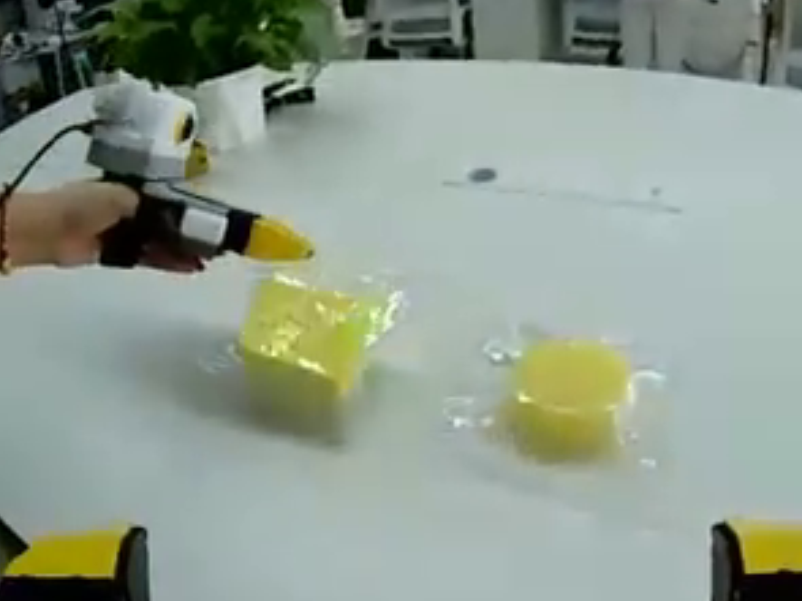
Camera-frame coordinates of the potted plant (x right, y up, z backward), in millimetres?
(-266, 373, -775)
